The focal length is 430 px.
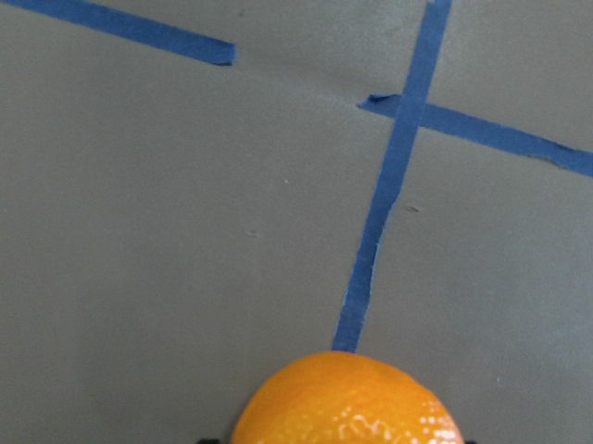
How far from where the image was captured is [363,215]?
0.17m

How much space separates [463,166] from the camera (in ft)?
0.56

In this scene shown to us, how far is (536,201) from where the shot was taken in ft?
0.56

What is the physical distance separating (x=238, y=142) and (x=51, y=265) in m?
0.08

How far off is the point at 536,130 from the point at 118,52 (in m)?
0.17

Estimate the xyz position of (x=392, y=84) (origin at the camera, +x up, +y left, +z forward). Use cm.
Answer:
(5.4, -3.7, 16.9)

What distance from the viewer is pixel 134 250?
160 mm

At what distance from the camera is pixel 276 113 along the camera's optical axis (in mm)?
166

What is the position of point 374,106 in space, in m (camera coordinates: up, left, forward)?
(0.045, -0.030, 0.169)

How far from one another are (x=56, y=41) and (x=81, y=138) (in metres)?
0.04

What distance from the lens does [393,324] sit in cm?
16.4

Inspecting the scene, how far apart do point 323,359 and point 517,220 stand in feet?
0.31

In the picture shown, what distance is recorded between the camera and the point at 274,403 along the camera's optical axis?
12.6 centimetres

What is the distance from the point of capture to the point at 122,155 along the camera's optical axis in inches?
6.38

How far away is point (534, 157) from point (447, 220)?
4.4 centimetres

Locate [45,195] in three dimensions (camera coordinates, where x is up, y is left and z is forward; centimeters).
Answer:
(0.9, 9.4, 16.0)

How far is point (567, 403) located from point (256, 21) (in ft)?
0.63

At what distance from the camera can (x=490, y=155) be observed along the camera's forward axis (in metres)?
0.17
